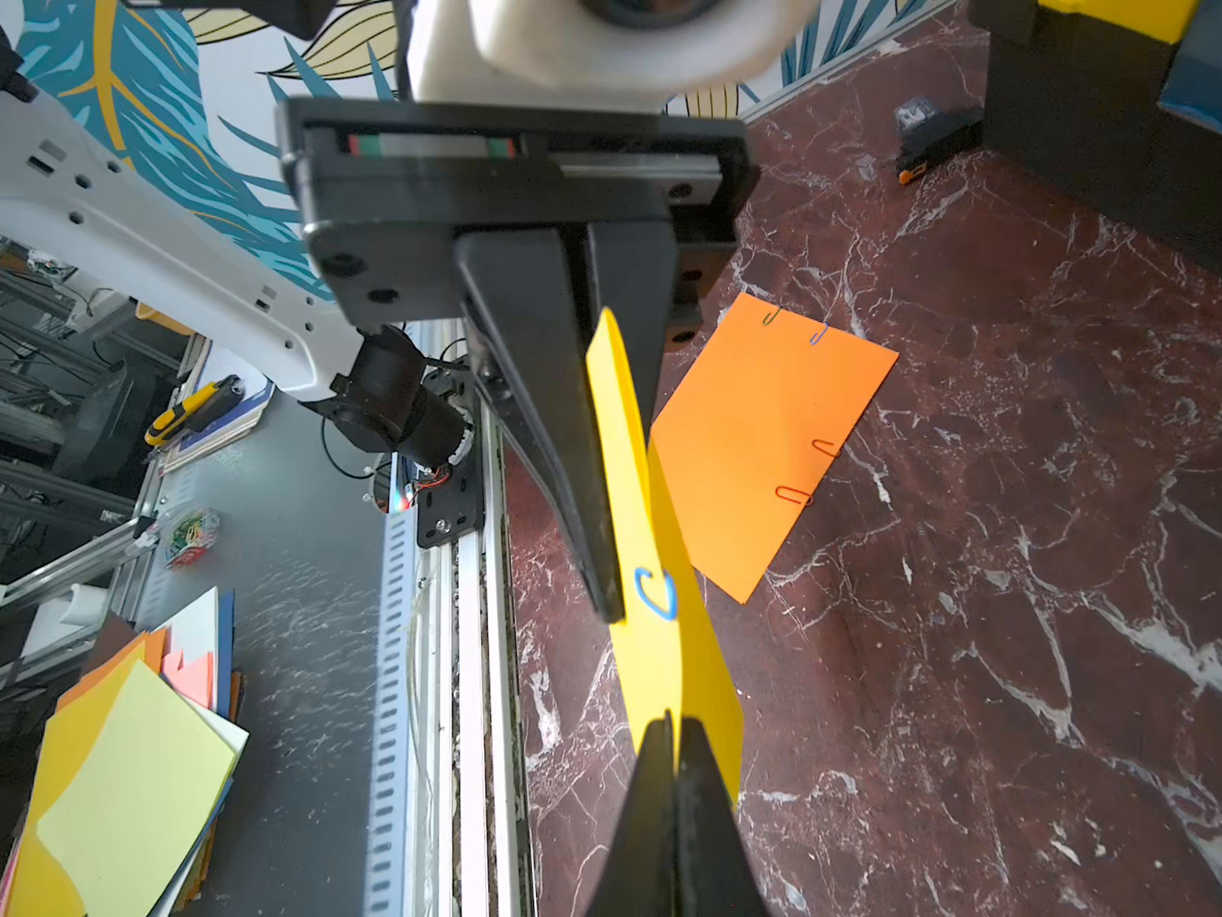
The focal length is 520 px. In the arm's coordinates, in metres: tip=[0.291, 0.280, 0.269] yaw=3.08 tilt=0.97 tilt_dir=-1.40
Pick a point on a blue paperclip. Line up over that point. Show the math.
Blue paperclip: pixel (657, 591)
Going straight down, the gripper lands at: (805, 736)
Error right in the picture ≈ 0.000 m
Error up in the picture ≈ 0.024 m
Picture right, in the arm's axes = (cos(yaw), sin(yaw)) = (cos(3.08), sin(3.08)) = (-0.998, 0.062)
Picture up, in the arm's axes = (-sin(yaw), cos(yaw)) = (-0.062, -0.998)
Move = error right × picture right + error up × picture up = 0.000 × (-0.998, 0.062) + 0.024 × (-0.062, -0.998) = (-0.001, -0.024) m
Goal = tip + move = (0.291, 0.280) + (-0.001, -0.024) = (0.290, 0.256) m
Length of the move = √((-0.001)² + (-0.024)²) = 0.024 m
Lined up to begin with (within 0.02 m)? 0.024 ≥ 0.02, so no
